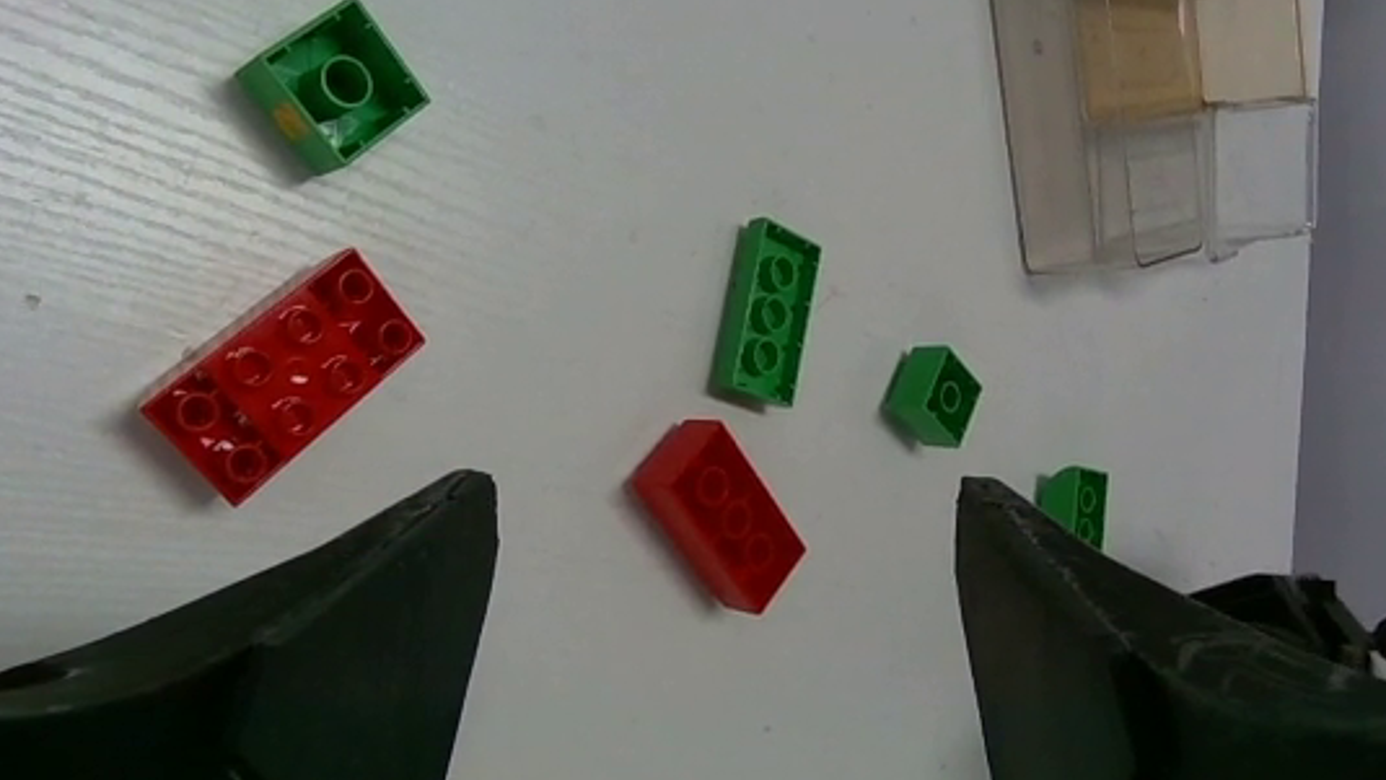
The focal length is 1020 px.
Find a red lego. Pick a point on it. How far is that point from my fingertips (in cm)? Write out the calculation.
Where the fingertips would meet: pixel (721, 497), depth ≈ 14.9 cm
Red lego: pixel (291, 371), depth ≈ 24.8 cm
Ahead = object depth - fingertip depth = 24.8 - 14.9 = 9.9 cm
Right of the fingertips ≈ -10.9 cm
Down from the fingertips ≈ -1.9 cm
Distance = √(ahead² + right² + down²) = √(9.9² + (-10.9)² + (-1.9)²) = 14.8 cm
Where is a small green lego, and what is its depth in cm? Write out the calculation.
Position in the image: (928, 400)
Edge pixels: (914, 439), (952, 351)
Size in the image = √((952 - 914)² + (439 - 351)²) = 96 px
Physical size ≈ 4.1 cm
Distance = focal length · physical size / size in the image = 1020 · 4.1 / 96 = 43.6 cm
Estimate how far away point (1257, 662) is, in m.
0.08
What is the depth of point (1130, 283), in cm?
59.1
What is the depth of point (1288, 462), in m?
0.77
